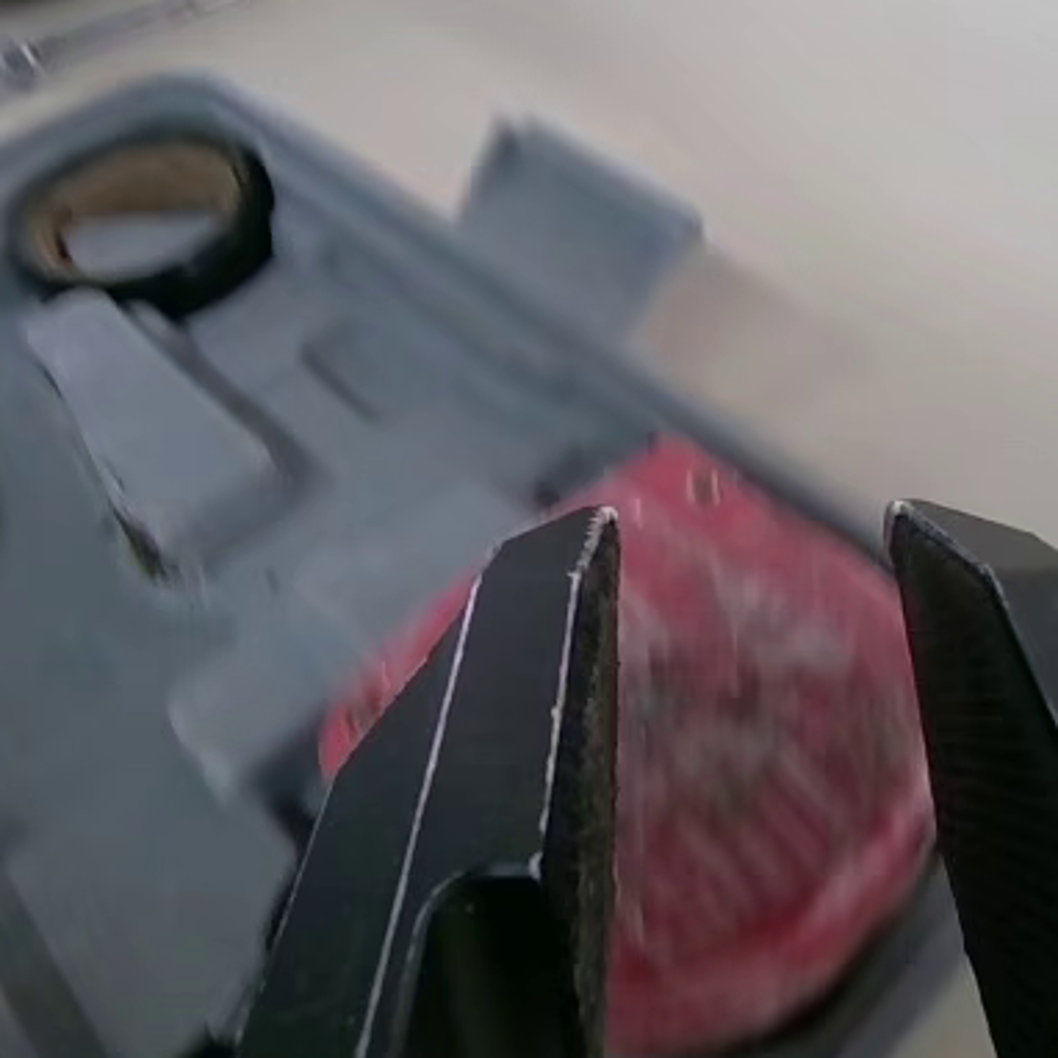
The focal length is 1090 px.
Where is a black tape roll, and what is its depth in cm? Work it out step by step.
Location: (164, 170)
Endpoints: (12, 222), (270, 222)
Apparent size = 270 − 12 = 258 px
Actual size ≈ 4.6 cm
Depth = focal length × actual size / apparent size = 1090 × 4.6 / 258 = 19.4 cm
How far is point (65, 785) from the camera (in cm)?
13.2
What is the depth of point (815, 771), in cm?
10.5
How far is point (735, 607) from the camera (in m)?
0.116
